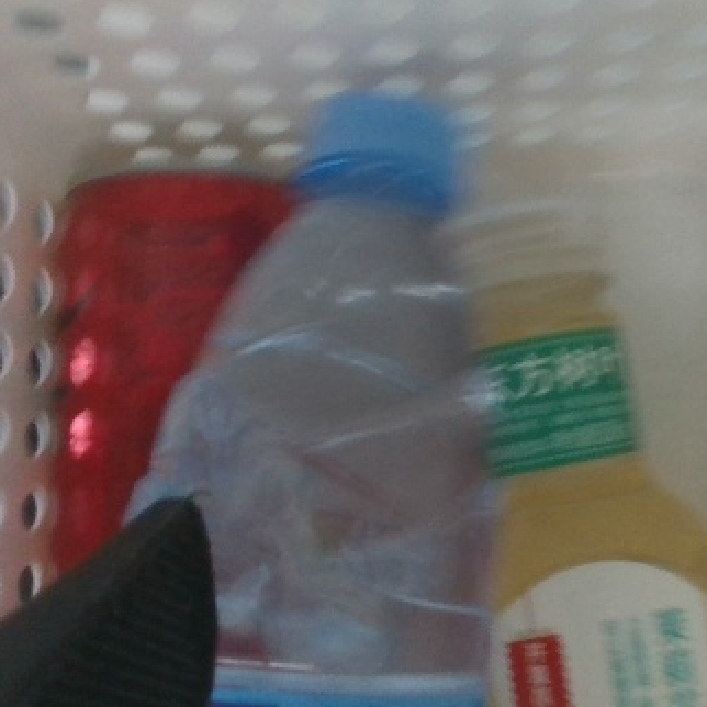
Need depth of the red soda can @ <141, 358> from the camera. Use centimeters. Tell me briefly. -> The camera is separated from the red soda can @ <141, 358> by 21.2 cm.
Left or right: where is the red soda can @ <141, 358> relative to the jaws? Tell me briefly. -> To reach the red soda can @ <141, 358>, the hand has to go left.
